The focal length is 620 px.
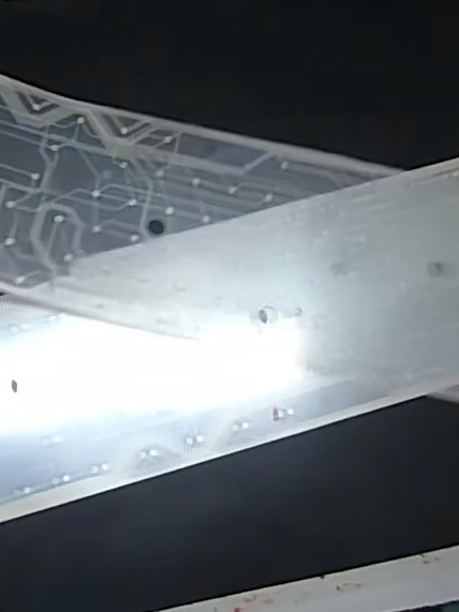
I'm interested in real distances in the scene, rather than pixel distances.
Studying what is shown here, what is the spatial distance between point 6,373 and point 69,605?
0.11 metres

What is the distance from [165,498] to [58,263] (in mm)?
123

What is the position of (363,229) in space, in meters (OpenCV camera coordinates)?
(0.066, -0.036, 0.329)

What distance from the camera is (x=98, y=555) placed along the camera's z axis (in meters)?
0.26

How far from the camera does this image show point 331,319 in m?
0.31

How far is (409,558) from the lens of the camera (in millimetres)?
286

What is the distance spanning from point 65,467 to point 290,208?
0.17 m

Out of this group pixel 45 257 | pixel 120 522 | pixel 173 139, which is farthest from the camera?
pixel 173 139

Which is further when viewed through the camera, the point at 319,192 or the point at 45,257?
the point at 319,192

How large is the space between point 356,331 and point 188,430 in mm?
96

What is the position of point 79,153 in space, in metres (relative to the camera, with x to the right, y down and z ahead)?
(-0.076, -0.075, 0.322)

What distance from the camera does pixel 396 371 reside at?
1.016ft

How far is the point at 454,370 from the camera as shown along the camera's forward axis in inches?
12.37

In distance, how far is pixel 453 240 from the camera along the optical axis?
0.33 m

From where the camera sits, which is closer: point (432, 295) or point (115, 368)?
point (115, 368)

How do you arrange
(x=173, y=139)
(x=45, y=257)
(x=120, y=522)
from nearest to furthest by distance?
(x=120, y=522) < (x=45, y=257) < (x=173, y=139)

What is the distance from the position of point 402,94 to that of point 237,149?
121 mm

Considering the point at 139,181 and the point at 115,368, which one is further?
the point at 139,181

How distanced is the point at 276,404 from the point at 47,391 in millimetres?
109

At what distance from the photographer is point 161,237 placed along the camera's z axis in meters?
0.31

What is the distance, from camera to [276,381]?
30.0 centimetres

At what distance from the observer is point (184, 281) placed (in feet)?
1.02

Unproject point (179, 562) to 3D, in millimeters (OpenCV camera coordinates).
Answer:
(-23, 118, 271)
